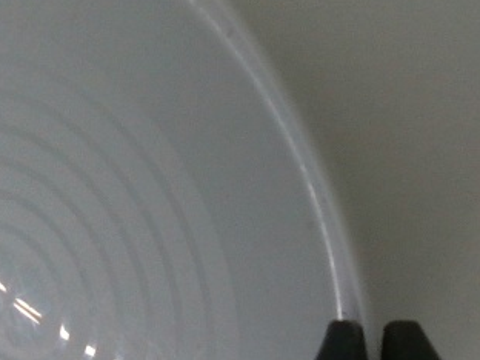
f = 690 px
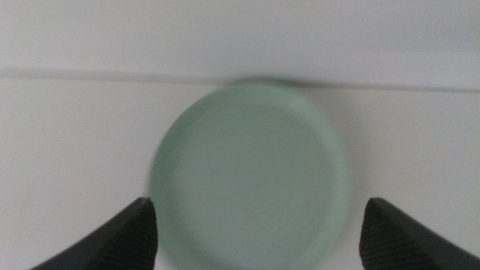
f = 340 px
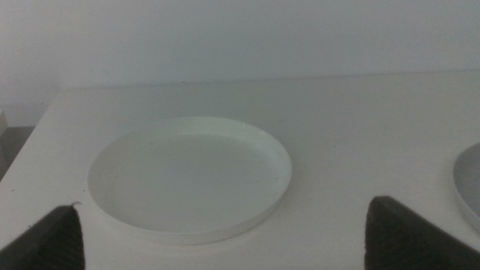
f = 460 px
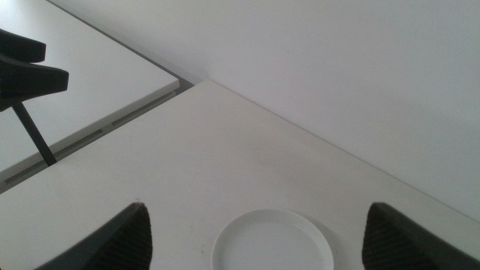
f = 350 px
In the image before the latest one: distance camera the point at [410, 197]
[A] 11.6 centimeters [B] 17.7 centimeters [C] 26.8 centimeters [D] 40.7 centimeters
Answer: D
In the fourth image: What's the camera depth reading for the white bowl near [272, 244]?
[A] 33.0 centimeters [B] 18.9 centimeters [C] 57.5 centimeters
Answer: C
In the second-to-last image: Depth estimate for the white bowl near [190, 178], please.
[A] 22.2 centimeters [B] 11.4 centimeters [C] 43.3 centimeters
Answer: C
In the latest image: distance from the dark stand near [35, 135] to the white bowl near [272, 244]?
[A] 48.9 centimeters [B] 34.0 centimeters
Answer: A
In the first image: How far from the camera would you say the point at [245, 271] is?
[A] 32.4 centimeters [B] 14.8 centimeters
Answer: B
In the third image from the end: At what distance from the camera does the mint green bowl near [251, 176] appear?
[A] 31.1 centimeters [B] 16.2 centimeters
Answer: A
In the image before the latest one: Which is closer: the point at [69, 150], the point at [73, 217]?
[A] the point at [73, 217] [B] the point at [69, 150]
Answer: A
